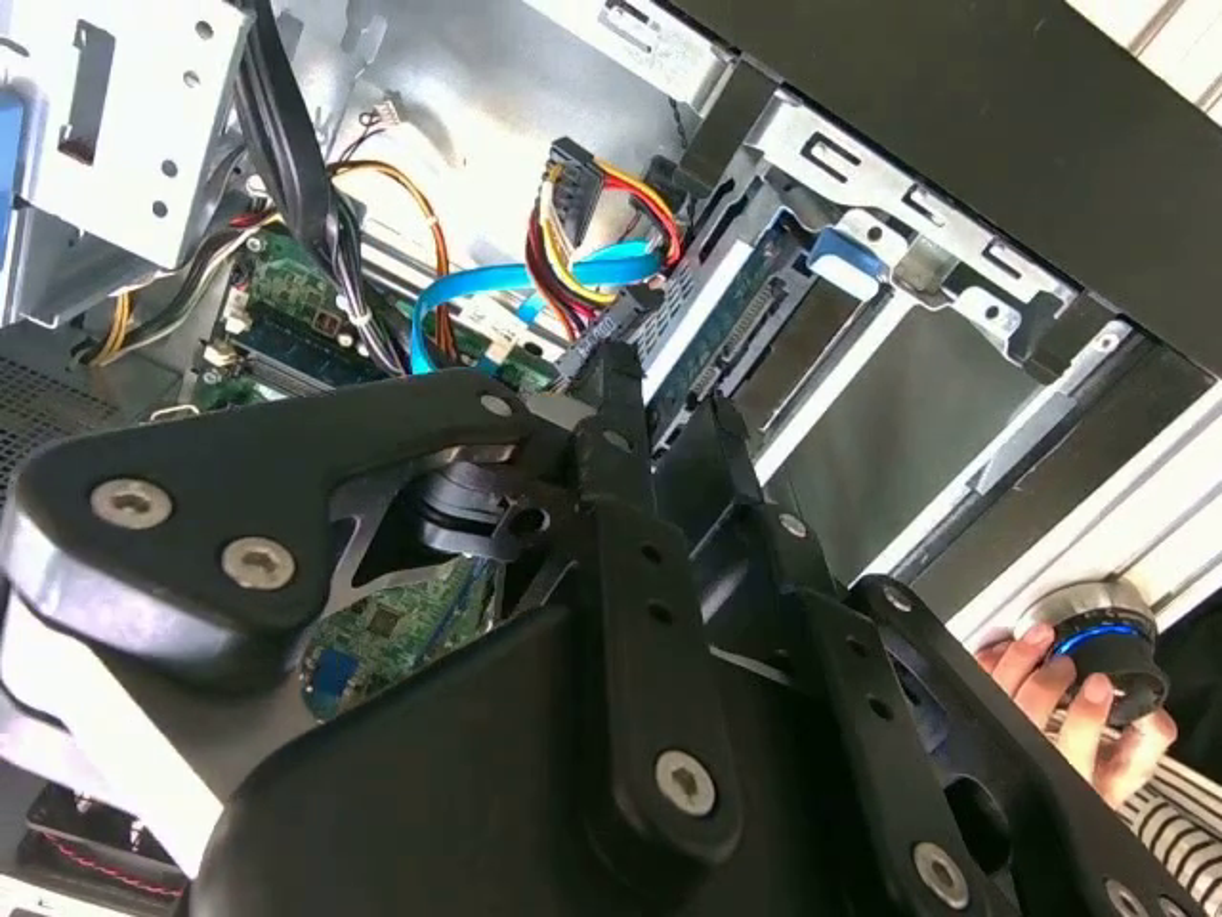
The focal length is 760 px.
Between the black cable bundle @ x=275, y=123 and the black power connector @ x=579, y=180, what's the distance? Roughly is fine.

8cm

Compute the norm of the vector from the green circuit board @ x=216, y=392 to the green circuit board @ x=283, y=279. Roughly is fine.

7cm

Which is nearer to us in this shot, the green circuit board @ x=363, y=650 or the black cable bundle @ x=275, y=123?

the black cable bundle

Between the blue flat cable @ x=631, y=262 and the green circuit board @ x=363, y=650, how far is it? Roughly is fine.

31cm

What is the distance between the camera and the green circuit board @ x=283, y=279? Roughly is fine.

33cm

